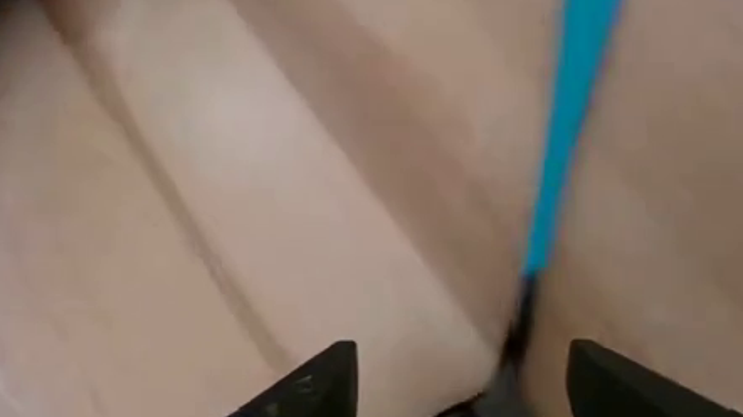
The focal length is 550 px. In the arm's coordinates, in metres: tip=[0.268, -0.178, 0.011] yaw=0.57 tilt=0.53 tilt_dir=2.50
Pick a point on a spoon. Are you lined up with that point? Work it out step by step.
Spoon: at (520, 358)
Spot straight below the gripper: (472, 371)
Error right in the picture ≈ 0.011 m
Error up in the picture ≈ 0.002 m
Picture right, in the arm's axes = (cos(yaw), sin(yaw)) = (cos(0.57), sin(0.57)) = (0.842, 0.540)
Picture up, in the arm's axes = (-sin(yaw), cos(yaw)) = (-0.540, 0.842)
Move = error right × picture right + error up × picture up = 0.011 × (0.842, 0.540) + 0.002 × (-0.540, 0.842) = (0.008, 0.008) m
Target = tip + move = (0.268, -0.178) + (0.008, 0.008) = (0.276, -0.170) m
Length of the move = √(0.008² + 0.008²) = 0.011 m
Lined up (within 0.02 m)? 0.011 < 0.02, so yes
